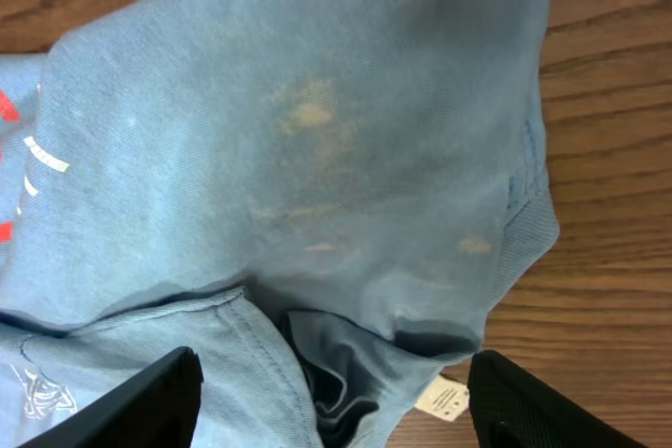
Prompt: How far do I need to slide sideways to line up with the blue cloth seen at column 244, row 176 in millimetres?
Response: left: 32 mm

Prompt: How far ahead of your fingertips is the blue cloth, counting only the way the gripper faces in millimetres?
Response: 66 mm

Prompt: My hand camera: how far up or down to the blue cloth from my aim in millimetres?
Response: up: 26 mm

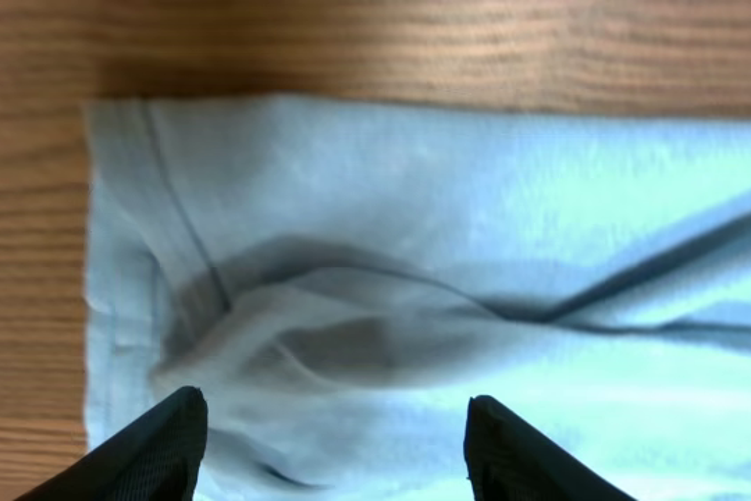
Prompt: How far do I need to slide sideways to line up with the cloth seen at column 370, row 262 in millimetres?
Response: right: 11 mm

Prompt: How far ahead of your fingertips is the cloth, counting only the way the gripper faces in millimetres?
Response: 64 mm

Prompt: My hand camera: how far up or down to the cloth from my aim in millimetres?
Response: up: 2 mm

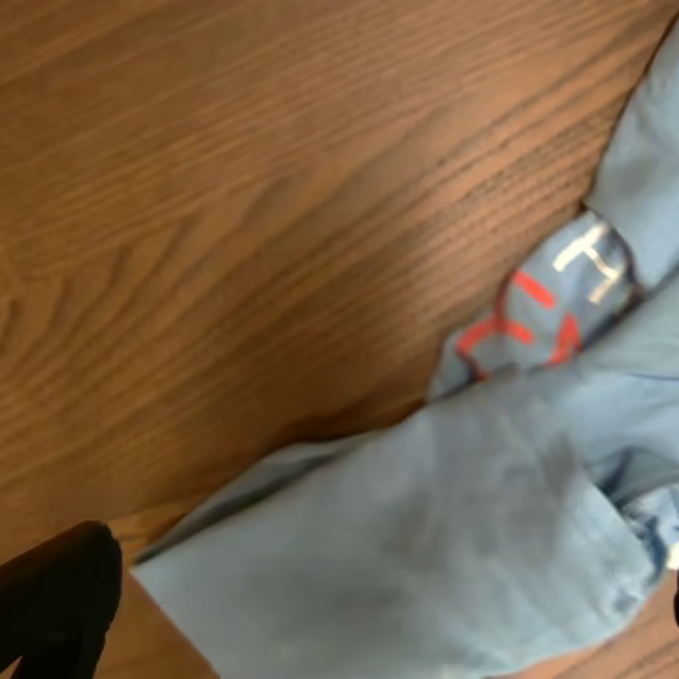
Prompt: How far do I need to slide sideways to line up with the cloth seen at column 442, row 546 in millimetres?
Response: right: 19 mm

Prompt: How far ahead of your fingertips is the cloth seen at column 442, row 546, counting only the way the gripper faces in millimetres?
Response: 159 mm

